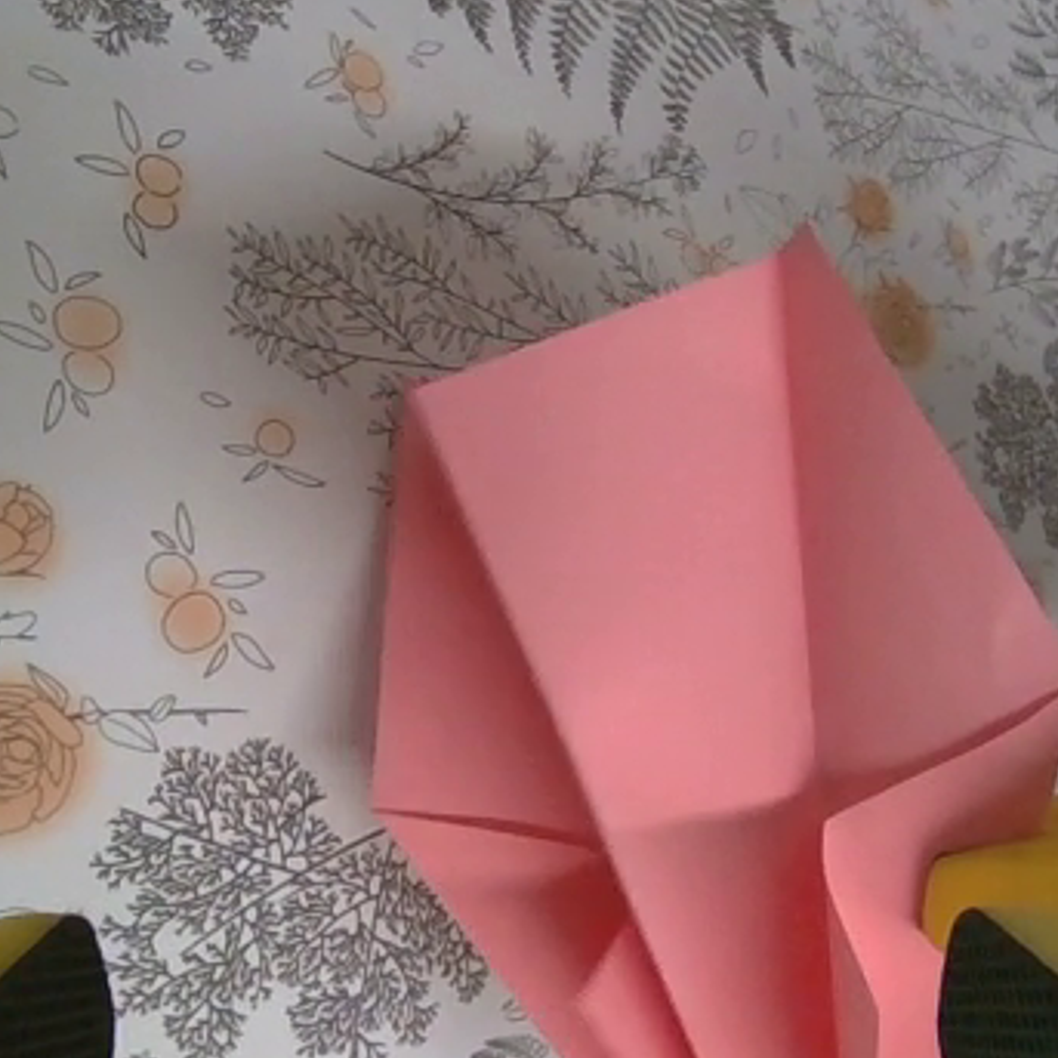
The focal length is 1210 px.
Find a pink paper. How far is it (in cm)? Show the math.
Position in the image: (726, 664)
Edges: (477, 939), (1034, 603)
Apparent span = sqrt((1034 - 477)^2 + (939 - 603)^2) = 650 px
Physical span ≈ 11.6 cm
Depth = focal length * physical span / apparent span = 1210 * 11.6 / 650 = 21.6 cm
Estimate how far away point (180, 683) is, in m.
0.23
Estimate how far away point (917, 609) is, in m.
0.21
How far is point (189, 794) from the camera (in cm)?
22.6
